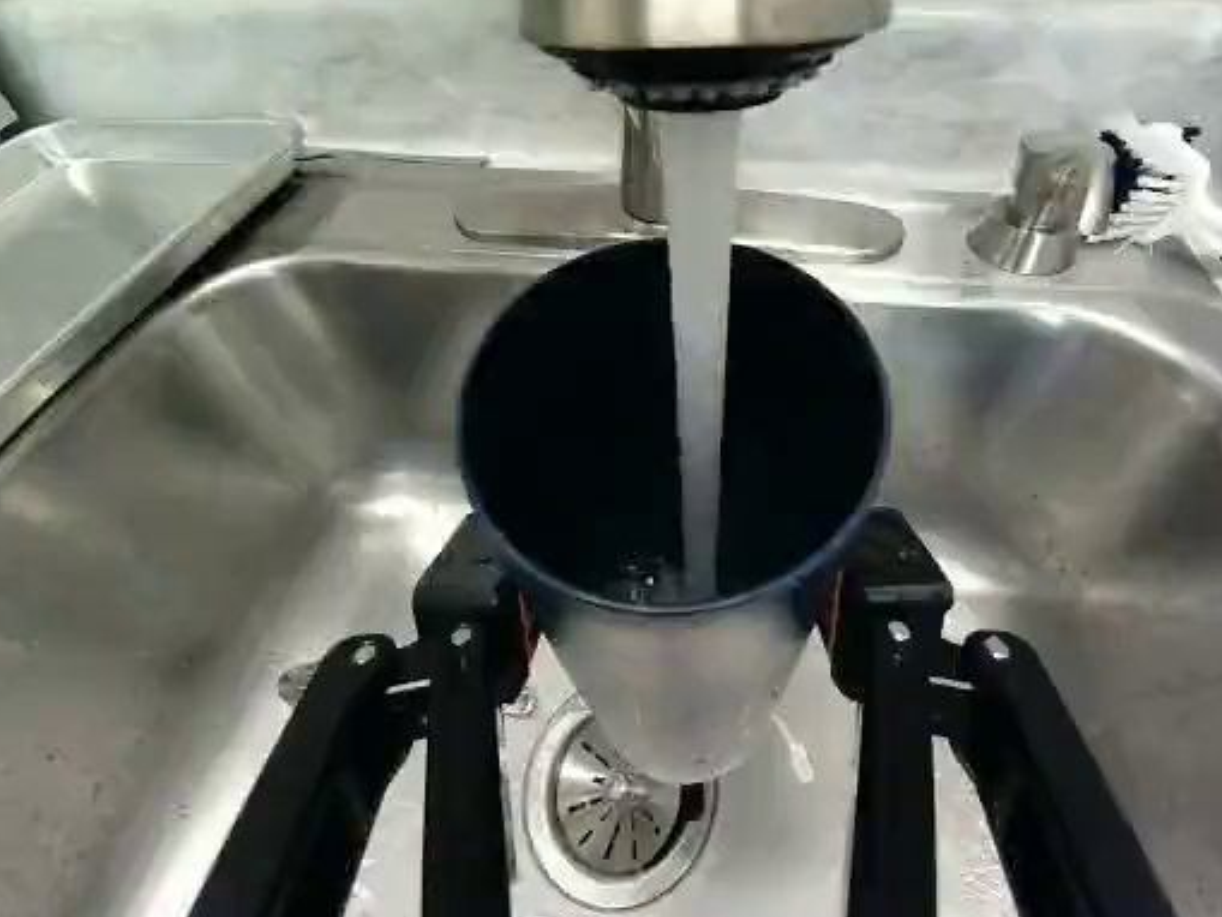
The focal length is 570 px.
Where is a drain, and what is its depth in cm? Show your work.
Location: (618, 834)
Endpoints: (530, 771), (688, 870)
Size in the image = sqrt((688 - 530)^2 + (870 - 771)^2) = 186 px
Real size: about 10.5 cm
Distance = focal length * real size / size in the image = 570 * 10.5 / 186 = 32.2 cm
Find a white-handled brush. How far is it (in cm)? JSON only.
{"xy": [1167, 202], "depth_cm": 28.6}
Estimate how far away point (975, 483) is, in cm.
36.0
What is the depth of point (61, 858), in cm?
26.4
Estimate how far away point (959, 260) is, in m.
0.308
